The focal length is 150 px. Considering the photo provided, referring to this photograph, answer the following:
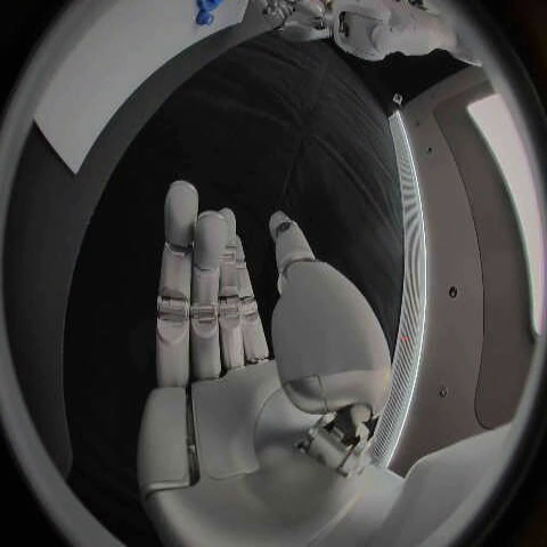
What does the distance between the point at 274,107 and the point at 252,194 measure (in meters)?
0.505

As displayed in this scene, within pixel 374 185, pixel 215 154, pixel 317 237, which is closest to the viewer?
pixel 215 154

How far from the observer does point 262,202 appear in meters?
0.598

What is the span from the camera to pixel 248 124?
0.600m

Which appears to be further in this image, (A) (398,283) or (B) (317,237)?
(A) (398,283)

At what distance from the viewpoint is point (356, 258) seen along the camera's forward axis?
0.804 m

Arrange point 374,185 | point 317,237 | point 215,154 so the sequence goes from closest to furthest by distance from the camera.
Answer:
point 215,154 → point 317,237 → point 374,185

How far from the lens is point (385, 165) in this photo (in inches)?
47.35

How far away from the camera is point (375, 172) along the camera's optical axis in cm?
105.9

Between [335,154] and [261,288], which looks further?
[335,154]

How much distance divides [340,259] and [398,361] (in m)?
0.958

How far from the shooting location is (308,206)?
0.689 m

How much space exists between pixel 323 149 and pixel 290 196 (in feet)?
1.392

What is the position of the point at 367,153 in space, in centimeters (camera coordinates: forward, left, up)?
(104.7, -87.5, 85.3)

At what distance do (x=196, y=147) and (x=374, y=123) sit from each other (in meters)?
2.055

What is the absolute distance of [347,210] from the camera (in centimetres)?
81.3

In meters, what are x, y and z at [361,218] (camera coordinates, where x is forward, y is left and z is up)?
(0.873, -0.603, 0.285)

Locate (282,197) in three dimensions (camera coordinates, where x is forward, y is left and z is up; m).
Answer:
(0.636, -0.055, 0.261)

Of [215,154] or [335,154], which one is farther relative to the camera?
[335,154]

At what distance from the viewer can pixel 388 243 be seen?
39.67 inches

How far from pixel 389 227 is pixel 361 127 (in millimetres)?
853

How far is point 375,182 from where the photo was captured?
1031 millimetres

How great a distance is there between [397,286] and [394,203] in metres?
0.694
